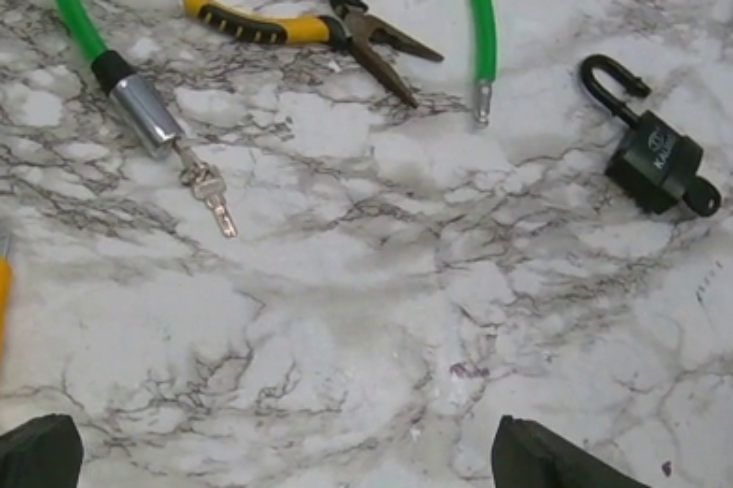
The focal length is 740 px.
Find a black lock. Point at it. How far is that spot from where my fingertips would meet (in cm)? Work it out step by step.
Where the fingertips would meet: at (285, 436), depth ≈ 14.9 cm
Black lock: at (655, 161), depth ≈ 47.0 cm
Forward = object depth − fingertip depth = 47.0 − 14.9 = 32.1 cm
Right of the fingertips ≈ 22.4 cm
Down from the fingertips ≈ -13.6 cm
Total distance = √(forward² + right² + down²) = √(32.1² + 22.4² + (-13.6)²) = 41.4 cm
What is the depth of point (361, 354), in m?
0.406
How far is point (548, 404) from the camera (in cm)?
43.6
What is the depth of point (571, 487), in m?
0.110
